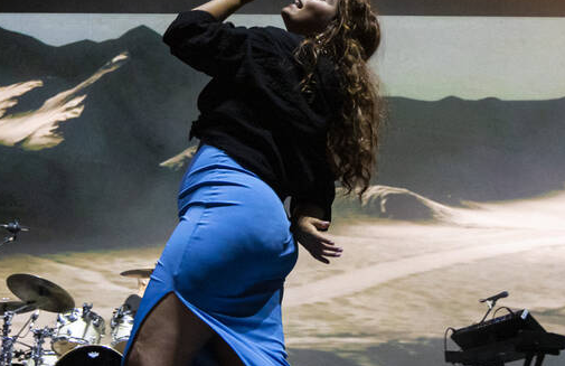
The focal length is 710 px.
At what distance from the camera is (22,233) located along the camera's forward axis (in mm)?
4929

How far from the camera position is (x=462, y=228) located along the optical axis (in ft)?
17.3

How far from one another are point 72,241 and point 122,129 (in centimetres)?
99

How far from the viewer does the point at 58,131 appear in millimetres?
5360

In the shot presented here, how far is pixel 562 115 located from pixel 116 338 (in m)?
3.88

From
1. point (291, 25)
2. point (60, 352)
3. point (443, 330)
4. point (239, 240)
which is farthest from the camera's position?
point (443, 330)

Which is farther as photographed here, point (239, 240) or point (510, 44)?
point (510, 44)

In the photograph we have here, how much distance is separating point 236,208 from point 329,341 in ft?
12.7

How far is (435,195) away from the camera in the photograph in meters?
5.40

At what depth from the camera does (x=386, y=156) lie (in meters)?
5.50

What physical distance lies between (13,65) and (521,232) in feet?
13.5

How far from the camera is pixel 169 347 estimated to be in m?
1.06

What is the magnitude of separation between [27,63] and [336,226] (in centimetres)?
279

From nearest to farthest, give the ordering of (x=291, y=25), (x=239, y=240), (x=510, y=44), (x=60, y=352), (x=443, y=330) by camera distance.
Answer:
(x=239, y=240)
(x=291, y=25)
(x=60, y=352)
(x=443, y=330)
(x=510, y=44)

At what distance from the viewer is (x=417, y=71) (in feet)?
19.1

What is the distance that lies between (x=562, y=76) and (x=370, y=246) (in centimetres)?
212

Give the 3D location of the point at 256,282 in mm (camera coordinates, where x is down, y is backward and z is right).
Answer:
(159, -1123, -42)

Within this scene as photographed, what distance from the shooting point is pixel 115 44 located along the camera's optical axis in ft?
18.7

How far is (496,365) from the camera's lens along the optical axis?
11.2 feet

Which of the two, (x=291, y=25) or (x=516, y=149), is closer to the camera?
(x=291, y=25)

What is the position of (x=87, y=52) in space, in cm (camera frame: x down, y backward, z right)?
(-106, -568, -158)

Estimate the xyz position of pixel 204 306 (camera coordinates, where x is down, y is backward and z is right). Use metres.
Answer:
(0.19, -1.07, -0.12)

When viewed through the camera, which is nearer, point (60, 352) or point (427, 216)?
point (60, 352)
